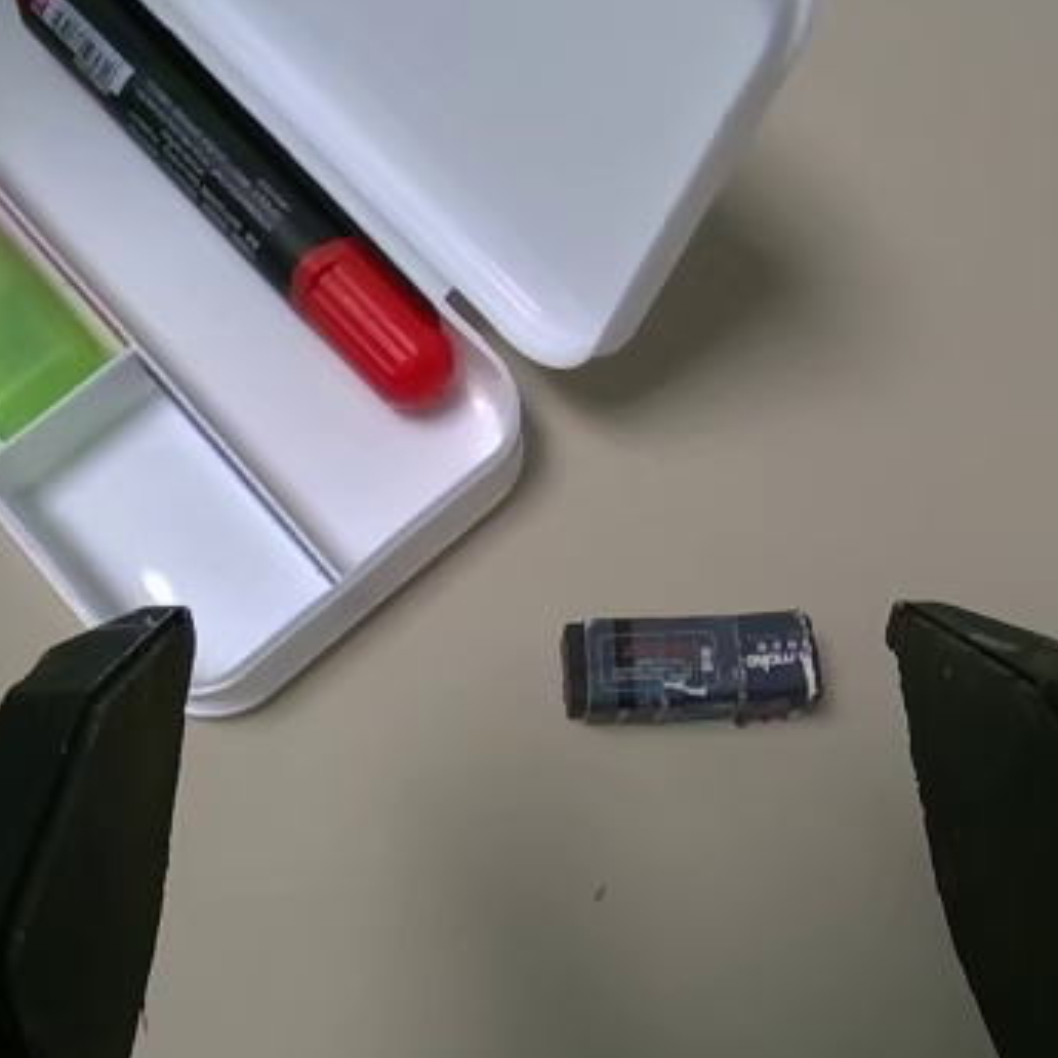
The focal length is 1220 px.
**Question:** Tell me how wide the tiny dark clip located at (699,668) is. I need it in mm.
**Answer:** It's about 18 mm across.

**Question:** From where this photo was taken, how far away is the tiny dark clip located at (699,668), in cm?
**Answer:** Depth: 20.2 cm.

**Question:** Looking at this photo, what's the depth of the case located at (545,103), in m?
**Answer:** It's roughly 0.196 m from the lens.

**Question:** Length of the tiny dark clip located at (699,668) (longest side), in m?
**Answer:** Best guess, 0.042 m.

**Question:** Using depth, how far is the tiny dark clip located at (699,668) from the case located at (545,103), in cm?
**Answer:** It comes to 9.6 cm.

